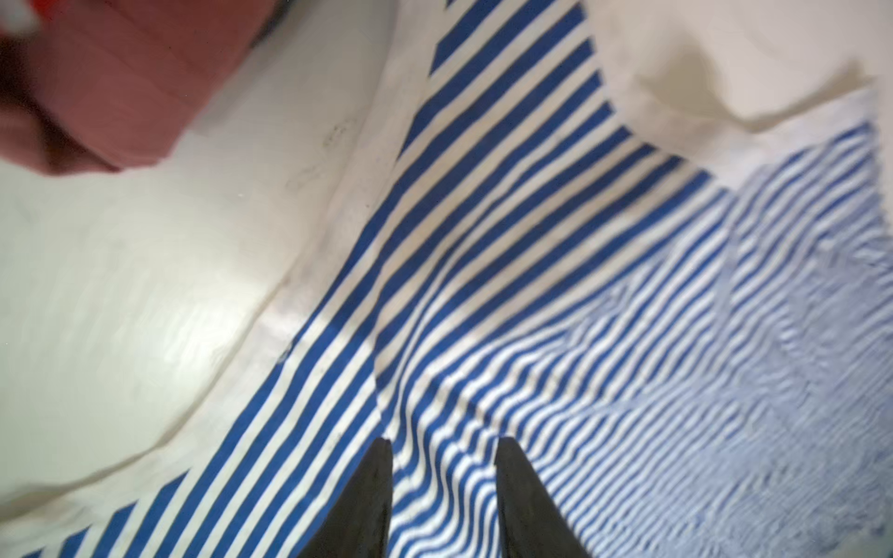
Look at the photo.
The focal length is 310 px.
The dusty-red cloth at (107,84) lies roughly 4 in from the fingertips.
